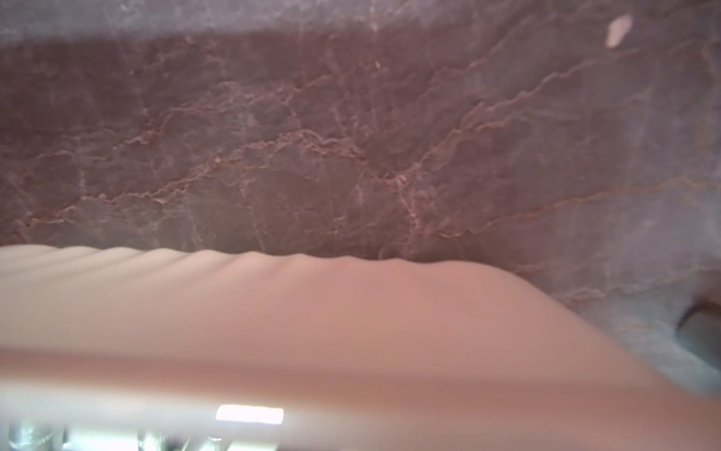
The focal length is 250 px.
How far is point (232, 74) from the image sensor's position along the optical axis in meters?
0.081

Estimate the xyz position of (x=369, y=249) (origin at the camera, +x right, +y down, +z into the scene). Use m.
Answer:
(0.005, 0.009, 0.090)

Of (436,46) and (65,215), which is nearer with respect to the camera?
(436,46)

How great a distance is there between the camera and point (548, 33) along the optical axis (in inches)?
2.82

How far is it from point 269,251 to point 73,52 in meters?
0.088

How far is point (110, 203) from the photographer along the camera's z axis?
0.312 feet

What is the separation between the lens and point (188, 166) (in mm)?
89

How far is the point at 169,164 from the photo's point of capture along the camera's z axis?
9.0 cm

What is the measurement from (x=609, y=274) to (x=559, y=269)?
0.053ft

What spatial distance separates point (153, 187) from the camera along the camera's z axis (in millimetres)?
92

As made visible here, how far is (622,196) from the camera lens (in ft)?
0.261

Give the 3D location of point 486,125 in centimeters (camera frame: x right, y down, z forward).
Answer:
(4.0, -2.8, 7.8)

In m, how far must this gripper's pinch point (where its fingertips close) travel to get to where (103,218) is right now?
0.110

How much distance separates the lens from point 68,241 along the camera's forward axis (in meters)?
0.100

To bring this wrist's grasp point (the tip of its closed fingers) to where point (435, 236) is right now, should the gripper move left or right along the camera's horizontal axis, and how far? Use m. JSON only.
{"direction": "right", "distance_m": 0.027}

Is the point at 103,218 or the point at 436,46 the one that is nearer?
the point at 436,46

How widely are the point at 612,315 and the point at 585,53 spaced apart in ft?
0.265

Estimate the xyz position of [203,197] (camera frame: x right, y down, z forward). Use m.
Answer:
(-0.055, -0.008, 0.092)

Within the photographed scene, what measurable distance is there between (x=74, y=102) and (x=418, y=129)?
11.8 centimetres

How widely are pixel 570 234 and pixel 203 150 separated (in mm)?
127

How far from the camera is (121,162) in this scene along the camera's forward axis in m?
0.091

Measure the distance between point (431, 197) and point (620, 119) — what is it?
0.191 ft

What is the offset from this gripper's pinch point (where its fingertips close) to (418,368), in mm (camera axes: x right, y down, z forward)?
(12, -23, -44)
